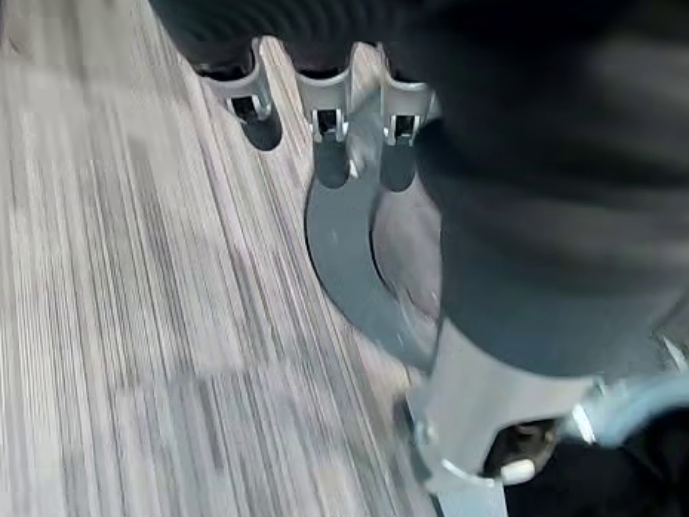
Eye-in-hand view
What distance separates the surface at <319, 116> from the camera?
15.3 centimetres

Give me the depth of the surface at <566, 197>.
7.0 centimetres

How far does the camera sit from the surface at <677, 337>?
46.2 centimetres

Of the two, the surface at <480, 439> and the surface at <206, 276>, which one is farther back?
The surface at <206, 276>

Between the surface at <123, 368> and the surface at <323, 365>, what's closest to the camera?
The surface at <123, 368>

